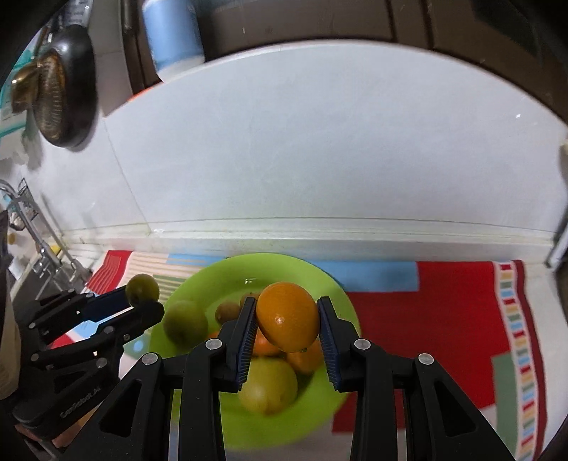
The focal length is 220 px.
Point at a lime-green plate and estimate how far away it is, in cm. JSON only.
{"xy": [227, 279], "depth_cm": 25.5}
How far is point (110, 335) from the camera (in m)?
0.09
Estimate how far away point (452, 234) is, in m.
0.21
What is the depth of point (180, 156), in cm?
21.5
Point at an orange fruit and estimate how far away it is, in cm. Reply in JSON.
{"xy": [287, 311], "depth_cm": 10.2}
